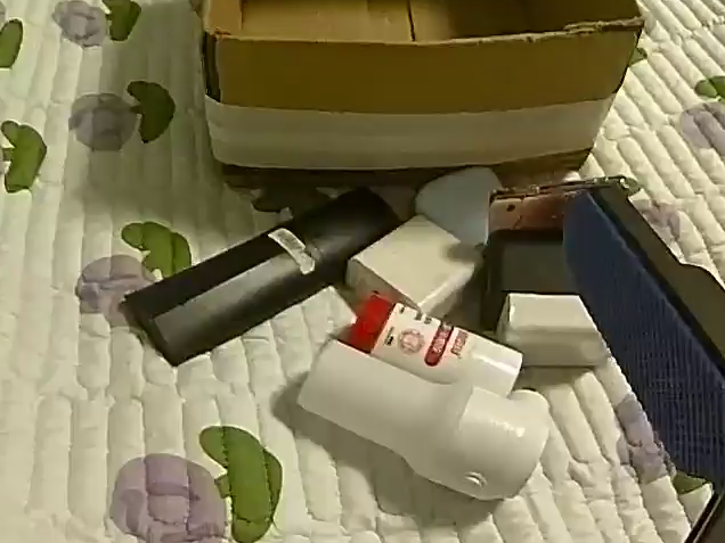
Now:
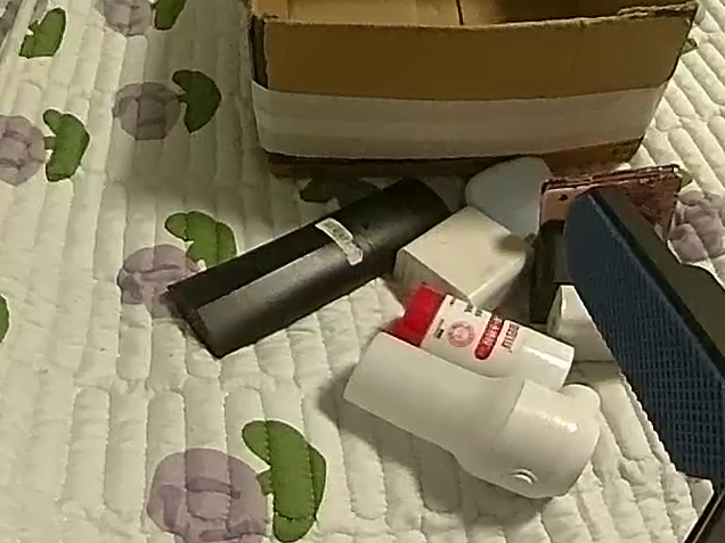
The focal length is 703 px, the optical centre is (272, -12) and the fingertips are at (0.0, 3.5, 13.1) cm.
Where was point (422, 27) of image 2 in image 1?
[373, 43]
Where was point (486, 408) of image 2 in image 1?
[436, 413]
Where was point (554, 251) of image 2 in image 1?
[502, 259]
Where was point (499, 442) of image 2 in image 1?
[450, 445]
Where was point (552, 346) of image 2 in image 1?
[500, 352]
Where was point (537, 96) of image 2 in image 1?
[487, 108]
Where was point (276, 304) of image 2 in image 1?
[231, 312]
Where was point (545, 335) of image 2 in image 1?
[494, 341]
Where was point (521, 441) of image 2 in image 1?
[471, 444]
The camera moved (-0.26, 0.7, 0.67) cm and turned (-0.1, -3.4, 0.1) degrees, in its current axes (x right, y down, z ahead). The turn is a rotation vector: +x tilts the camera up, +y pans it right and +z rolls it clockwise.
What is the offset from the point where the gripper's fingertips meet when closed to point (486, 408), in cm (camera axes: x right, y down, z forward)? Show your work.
Match in image 1: (436, 413)
Lens distortion: significant, but it mostly cancels in the depth
Without the rotation = (436, 413) rotated by (0.1, 3.4, -0.1) degrees = (481, 418)
Parallax in y = 418 - 408 = 10 px
Pixels from centre = 418 - (-12) = 430 px
Depth = (focal length * move down - pixels from centre * move ahead) / parallax = (703 * 0.7 - 430 * 0.67) / 10 = (492.1 - 288.1) / 10 = 204 / 10 = 20.4 cm
Right of the camera ≈ 7.4 cm
Down from the camera ≈ 14.6 cm
From the fingertips = (right, down, depth) - fingertips = (7.4, 14.6, 20.4) - (0.0, 3.5, 13.1) = (7.4, 11.1, 7.3) cm
Between the fingers? no
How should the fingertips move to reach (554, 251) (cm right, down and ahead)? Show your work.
Match in image 1: (502, 259)
Lens distortion: too large to triangulate
Estimated depth ≈ 28.4 cm
Right of the camera ≈ 12.8 cm
Down from the camera ≈ 11.9 cm
From the fingertips = (right, down, depth) - fingertips = (12.8, 11.9, 28.4) - (0.0, 3.5, 13.1) = (12.8, 8.4, 15.3) cm
Between the fingers? no
